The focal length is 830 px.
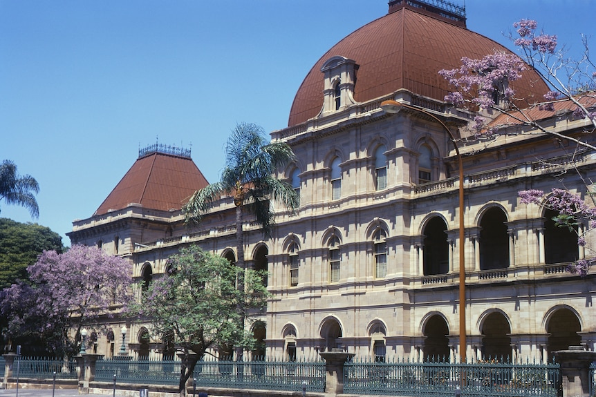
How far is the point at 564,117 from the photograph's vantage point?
132 feet

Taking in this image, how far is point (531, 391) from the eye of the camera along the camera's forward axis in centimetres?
2441

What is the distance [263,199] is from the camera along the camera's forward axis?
46281 millimetres

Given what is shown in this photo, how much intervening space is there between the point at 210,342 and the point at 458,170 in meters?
17.7

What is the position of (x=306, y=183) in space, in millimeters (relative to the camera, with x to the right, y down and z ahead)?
(520, -914, 49656)

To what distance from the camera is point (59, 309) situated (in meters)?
58.2

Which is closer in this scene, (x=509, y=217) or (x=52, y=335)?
(x=509, y=217)

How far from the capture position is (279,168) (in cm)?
5166

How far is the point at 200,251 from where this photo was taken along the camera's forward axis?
4097 centimetres

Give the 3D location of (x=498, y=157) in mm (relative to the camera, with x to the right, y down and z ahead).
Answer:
(10549, -2150, 43531)

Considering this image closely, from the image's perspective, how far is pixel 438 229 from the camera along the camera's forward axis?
4531 cm

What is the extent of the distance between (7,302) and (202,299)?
91.3 ft

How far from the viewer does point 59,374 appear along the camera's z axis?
1975 inches

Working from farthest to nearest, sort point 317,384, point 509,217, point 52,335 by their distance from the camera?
1. point 52,335
2. point 509,217
3. point 317,384

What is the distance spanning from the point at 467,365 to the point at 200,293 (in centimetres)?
1683

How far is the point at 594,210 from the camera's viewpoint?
24.0 metres

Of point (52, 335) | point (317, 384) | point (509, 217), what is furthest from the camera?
point (52, 335)

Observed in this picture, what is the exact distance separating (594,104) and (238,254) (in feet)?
61.2

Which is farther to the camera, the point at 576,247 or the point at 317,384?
the point at 576,247

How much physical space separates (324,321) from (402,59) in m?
15.6

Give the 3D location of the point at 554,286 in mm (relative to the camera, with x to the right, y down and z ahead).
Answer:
(11311, 3897, 36375)

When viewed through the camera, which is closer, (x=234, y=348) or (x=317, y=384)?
(x=317, y=384)

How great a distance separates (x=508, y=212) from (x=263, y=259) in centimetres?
2092
